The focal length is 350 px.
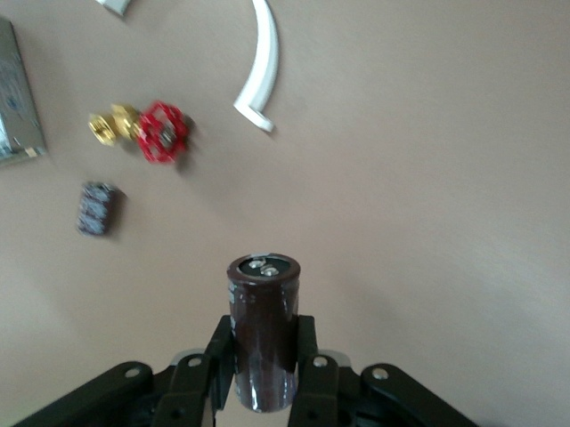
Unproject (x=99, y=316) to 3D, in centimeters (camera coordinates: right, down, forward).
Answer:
(-20.1, 10.6, 36.6)

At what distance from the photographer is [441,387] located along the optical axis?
11.84 inches

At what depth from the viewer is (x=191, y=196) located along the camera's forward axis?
322 mm

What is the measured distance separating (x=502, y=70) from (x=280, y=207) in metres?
0.201

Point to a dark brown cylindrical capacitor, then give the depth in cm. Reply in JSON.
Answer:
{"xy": [264, 319], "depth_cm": 13.2}

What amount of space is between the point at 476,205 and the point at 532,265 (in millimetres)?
65

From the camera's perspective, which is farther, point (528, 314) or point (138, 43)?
point (138, 43)

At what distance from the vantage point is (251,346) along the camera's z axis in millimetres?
136

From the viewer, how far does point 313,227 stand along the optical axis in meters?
0.303

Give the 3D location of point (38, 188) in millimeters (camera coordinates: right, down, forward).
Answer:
(-261, -31, 358)

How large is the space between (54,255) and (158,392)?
1.092ft

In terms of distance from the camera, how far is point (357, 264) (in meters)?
0.300

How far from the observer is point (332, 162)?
29.1 cm

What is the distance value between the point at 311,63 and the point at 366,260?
0.171m

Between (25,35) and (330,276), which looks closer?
(330,276)

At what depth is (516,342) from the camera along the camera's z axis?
282 mm

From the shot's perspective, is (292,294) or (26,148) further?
(26,148)

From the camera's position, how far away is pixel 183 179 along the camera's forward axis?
32.1cm

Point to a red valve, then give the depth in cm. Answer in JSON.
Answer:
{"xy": [162, 132], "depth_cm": 28.0}
